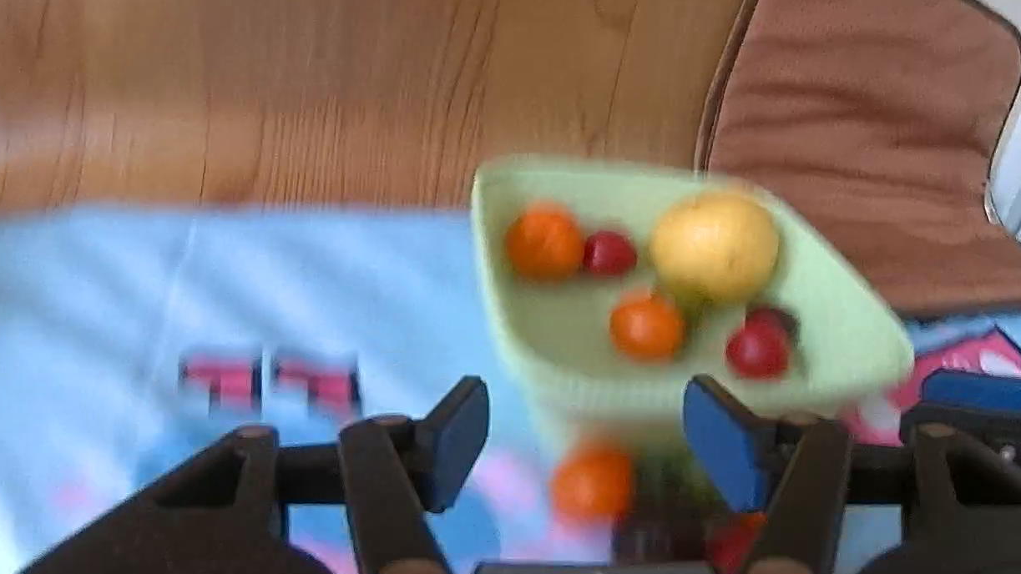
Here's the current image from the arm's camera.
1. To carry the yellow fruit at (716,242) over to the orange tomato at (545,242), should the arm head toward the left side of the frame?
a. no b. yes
b
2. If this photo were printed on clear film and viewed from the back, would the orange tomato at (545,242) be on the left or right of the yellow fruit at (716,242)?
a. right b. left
a
